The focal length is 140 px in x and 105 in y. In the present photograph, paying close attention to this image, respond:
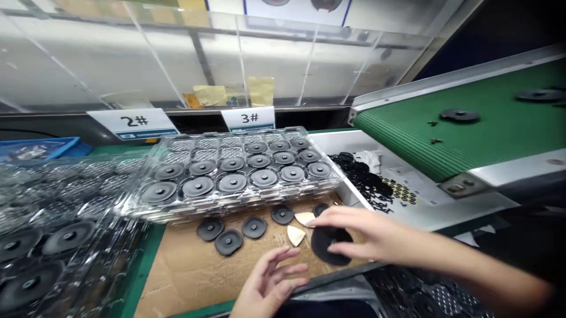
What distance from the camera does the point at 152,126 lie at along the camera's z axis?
53.5 centimetres

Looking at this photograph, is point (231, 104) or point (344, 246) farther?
point (231, 104)

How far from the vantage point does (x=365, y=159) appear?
593 mm

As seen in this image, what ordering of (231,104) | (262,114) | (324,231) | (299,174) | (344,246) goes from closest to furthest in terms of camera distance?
(344,246)
(324,231)
(299,174)
(231,104)
(262,114)

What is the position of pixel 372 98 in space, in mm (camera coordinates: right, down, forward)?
(289, -251, 429)

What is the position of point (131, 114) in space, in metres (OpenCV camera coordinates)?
(-0.532, -0.207, 0.486)

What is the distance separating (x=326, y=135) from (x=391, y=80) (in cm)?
42.4

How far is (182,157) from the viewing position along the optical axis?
1.309 feet

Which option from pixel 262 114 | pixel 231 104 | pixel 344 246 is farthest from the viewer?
pixel 262 114

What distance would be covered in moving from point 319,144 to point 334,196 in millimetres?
288

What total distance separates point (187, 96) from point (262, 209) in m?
0.55

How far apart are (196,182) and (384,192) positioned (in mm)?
581

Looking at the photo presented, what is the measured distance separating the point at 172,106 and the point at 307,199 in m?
0.64

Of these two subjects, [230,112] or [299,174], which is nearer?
[299,174]

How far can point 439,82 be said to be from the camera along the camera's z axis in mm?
427

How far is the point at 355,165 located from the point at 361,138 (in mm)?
208

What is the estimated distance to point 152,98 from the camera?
0.45 metres

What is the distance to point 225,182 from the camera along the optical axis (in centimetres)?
32.0

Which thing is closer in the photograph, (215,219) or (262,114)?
(215,219)

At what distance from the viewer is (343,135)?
0.63 meters

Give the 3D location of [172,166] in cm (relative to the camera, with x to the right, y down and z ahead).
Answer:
(-28.1, 2.5, 35.6)

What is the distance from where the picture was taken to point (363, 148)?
2.165 feet

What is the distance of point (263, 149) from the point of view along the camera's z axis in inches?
16.85
